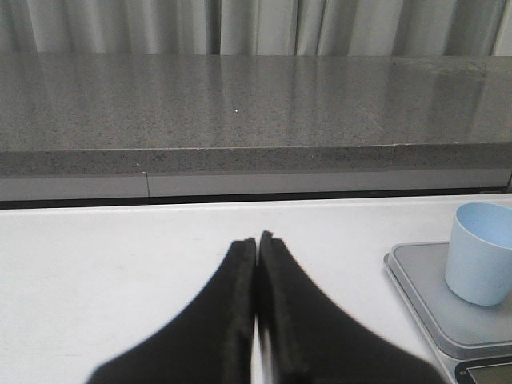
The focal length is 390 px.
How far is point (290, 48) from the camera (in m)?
1.119
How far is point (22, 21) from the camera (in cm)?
105.0
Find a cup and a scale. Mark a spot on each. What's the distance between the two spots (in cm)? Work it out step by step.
Cup: pixel (478, 263), depth: about 36.8 cm
Scale: pixel (468, 335), depth: about 36.7 cm
Difference in the image plane: about 6.7 cm
Depth difference = 36.8 - 36.7 = 0.1 cm
Total distance = sqrt(difference in the image plane^2 + depth difference^2) = sqrt(6.7^2 + 0.1^2) = 6.7 cm
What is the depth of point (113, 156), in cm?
55.8
